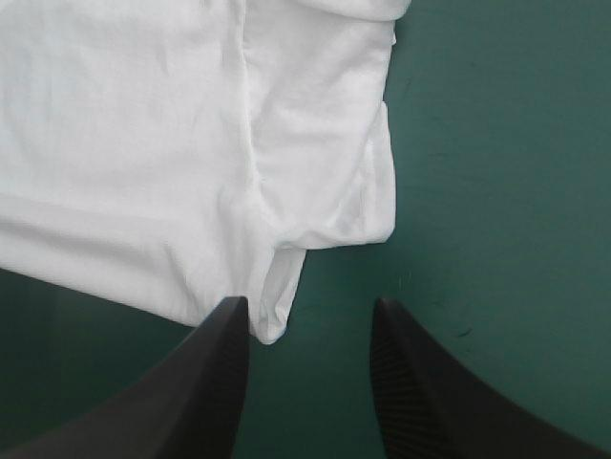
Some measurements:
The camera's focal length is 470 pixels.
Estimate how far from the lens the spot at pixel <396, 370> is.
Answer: Roughly 9.5 cm from the viewpoint.
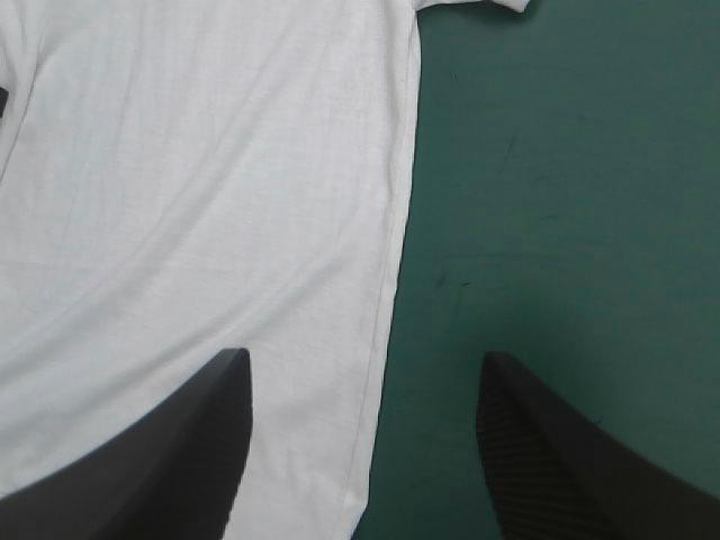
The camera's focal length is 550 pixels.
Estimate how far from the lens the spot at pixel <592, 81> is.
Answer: Roughly 29.6 cm from the viewpoint.
